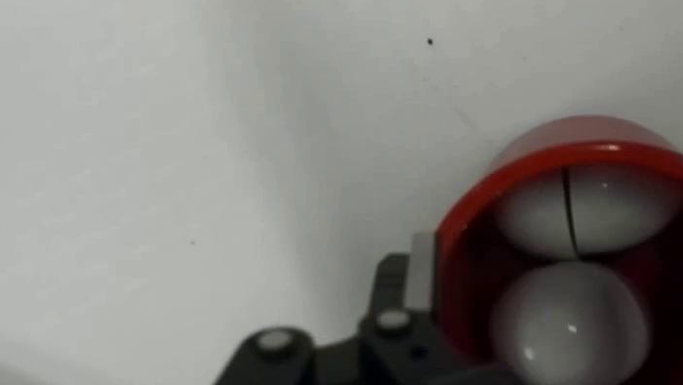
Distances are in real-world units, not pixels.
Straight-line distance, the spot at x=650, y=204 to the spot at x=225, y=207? 0.164 meters.
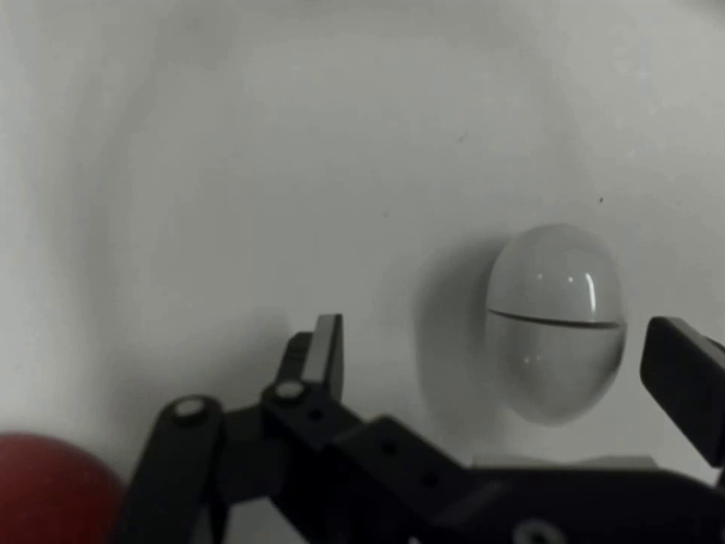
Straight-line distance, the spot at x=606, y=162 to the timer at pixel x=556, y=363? 0.074 meters.
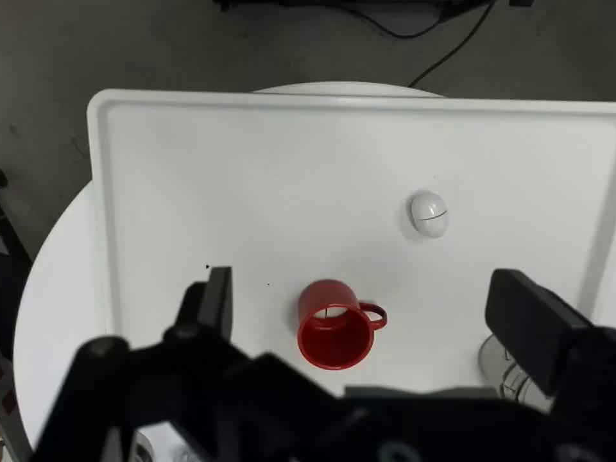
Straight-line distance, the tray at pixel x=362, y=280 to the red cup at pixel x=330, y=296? 0.056 meters.
